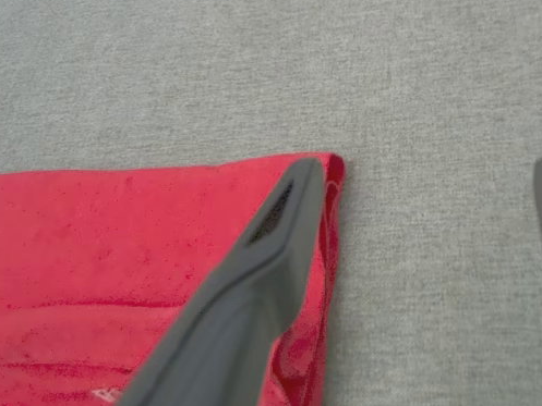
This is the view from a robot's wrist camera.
does the surface at x=77, y=339 exceed 50 cm in distance from the camera
True or false?
false
Guess how far the surface at x=489, y=365 is from the lens. Give it in centimetres.
16.7 cm
distance from camera to the surface at x=85, y=250, in centimetres?
24.9 cm
What distance separates the surface at x=159, y=256 from the camera, in centimetres?
23.2 cm
How much larger is the depth of the surface at x=165, y=16 than that of the surface at x=332, y=274, in centimetres?
10.0 cm
Is the surface at x=40, y=51 at less than 80 cm from the camera? True or false?
true
